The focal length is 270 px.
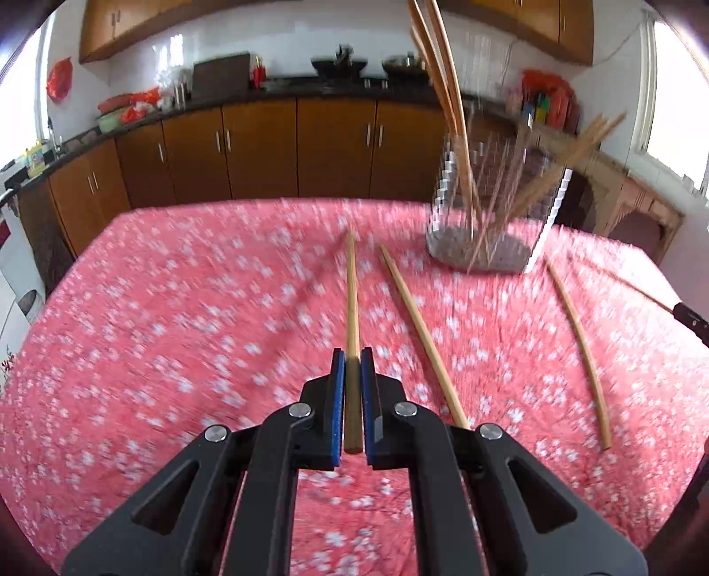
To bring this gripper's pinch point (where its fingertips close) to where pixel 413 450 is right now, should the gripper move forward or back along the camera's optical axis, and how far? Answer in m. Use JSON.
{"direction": "back", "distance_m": 0.070}

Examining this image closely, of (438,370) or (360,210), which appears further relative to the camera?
(360,210)

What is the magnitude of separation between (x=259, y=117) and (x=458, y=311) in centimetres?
129.5

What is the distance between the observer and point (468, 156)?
0.681ft

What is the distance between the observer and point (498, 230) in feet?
0.853

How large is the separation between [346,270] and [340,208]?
0.418 ft

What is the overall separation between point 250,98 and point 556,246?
131.9 centimetres

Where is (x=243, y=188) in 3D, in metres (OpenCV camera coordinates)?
(-0.589, -0.534, 1.311)

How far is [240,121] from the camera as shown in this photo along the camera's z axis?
106.0 cm

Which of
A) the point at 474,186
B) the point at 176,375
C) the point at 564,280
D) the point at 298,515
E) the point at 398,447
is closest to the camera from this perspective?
the point at 398,447

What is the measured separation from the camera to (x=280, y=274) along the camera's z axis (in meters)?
0.246

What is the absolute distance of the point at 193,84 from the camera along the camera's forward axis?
1.194 metres

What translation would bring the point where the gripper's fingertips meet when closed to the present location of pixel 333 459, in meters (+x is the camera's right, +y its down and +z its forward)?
(-0.005, 0.010, -0.069)

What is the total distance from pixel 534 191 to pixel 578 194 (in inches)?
56.89

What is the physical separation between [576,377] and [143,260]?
0.462 meters

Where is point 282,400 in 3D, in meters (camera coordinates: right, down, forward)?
(-0.045, 0.070, 0.158)

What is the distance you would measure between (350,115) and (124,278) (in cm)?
120.6

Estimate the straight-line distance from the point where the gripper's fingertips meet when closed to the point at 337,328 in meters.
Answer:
0.076

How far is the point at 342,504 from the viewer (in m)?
0.112

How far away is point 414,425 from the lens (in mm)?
68

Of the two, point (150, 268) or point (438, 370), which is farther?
point (150, 268)

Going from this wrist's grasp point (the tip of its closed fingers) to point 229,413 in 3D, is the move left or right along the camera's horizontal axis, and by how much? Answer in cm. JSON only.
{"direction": "left", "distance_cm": 7.7}

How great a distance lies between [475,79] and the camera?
1347 mm

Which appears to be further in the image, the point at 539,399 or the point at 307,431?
the point at 539,399

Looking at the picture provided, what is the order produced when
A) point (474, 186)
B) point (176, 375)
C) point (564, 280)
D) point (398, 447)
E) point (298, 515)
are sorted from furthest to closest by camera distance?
point (564, 280) → point (474, 186) → point (176, 375) → point (298, 515) → point (398, 447)

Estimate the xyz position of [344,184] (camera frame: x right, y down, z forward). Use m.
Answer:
(-0.050, -0.540, 1.353)

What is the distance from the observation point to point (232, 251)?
0.880 ft
